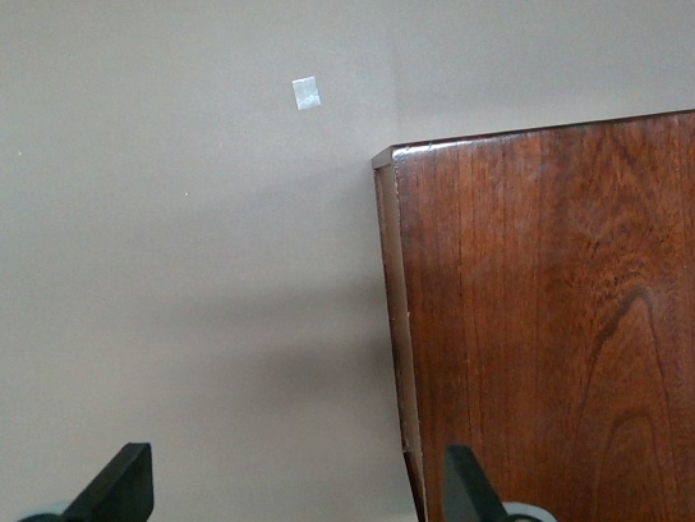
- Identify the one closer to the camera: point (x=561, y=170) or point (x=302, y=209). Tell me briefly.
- That would be point (x=561, y=170).
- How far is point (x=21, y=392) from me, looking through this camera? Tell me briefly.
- About 55.5 cm from the camera.
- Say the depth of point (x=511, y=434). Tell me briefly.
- Estimated at 34.9 cm.
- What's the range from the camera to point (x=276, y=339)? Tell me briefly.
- Point (x=276, y=339) sits about 55.1 cm away.
